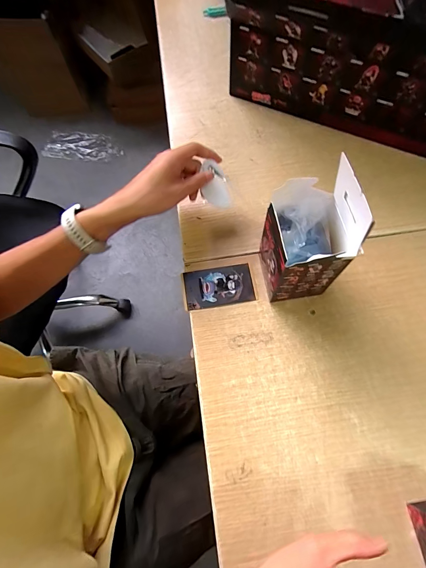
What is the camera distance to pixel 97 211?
36.8cm

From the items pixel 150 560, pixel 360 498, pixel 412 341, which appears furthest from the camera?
pixel 150 560

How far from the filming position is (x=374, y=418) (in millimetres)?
352

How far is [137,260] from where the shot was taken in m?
1.25

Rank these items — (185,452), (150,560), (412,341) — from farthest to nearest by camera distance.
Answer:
(185,452), (150,560), (412,341)

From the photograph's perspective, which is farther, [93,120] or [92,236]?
[93,120]

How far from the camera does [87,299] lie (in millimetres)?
1076

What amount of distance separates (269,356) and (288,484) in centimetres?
14.4

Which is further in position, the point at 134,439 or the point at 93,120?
the point at 93,120

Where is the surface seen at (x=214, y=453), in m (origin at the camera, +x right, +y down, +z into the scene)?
(0.002, 0.199, 0.344)

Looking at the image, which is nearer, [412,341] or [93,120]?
[412,341]

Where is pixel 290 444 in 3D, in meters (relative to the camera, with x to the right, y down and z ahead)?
(0.092, 0.191, 0.346)

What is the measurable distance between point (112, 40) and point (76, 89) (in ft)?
0.83

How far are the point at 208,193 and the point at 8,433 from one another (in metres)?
0.37

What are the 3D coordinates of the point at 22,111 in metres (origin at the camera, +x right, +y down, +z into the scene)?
(-0.937, -0.848, 1.484)

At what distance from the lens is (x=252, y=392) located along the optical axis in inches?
14.50

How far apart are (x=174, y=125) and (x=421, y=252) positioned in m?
0.45

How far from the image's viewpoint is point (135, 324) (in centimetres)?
115.0

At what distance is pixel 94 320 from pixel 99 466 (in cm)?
80.7

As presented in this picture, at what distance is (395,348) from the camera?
14.89 inches

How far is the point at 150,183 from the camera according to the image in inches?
14.33

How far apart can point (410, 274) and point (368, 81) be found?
10.90 inches

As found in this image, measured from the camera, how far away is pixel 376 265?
419mm
